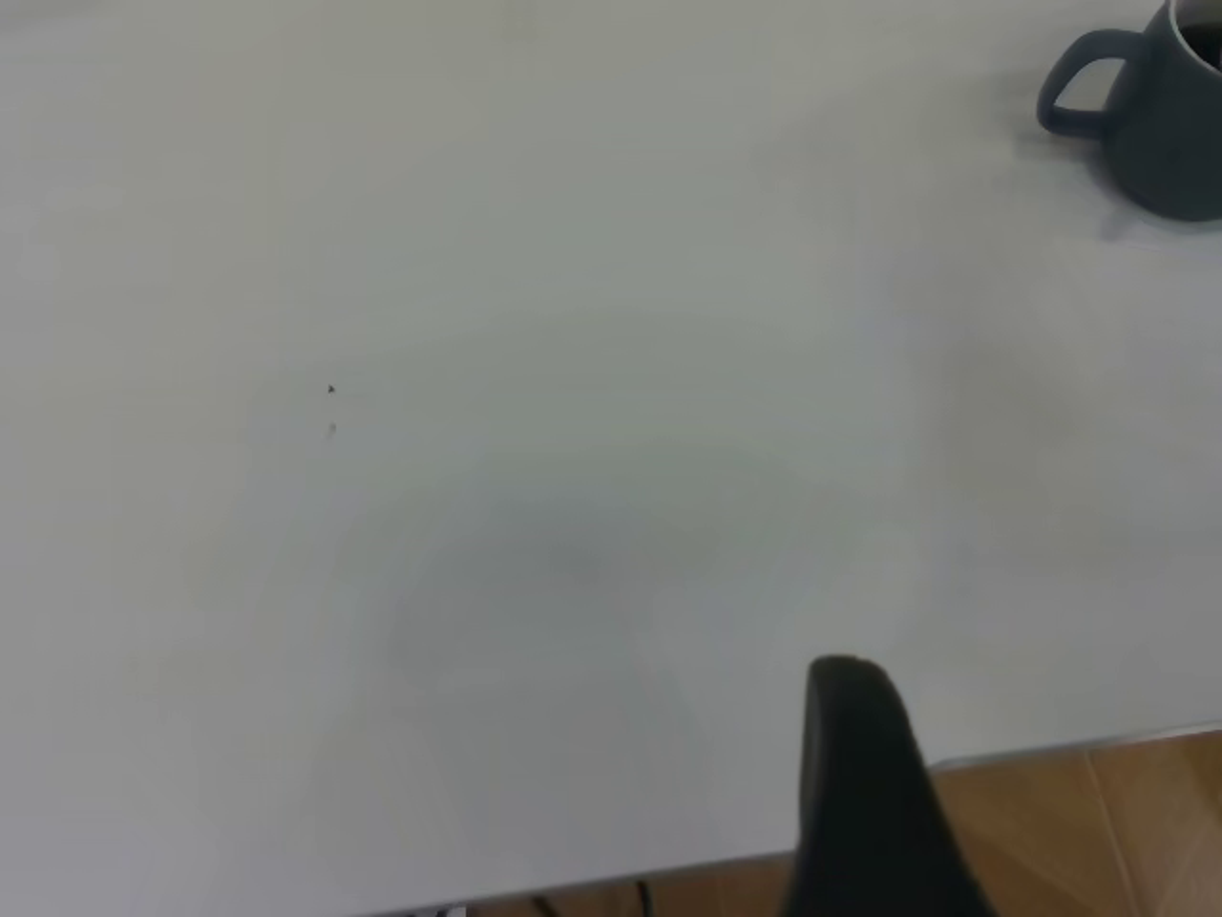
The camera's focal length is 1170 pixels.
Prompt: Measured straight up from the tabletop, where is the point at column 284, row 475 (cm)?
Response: It's 0.0 centimeters up.

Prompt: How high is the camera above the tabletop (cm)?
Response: It's 46.6 centimeters up.

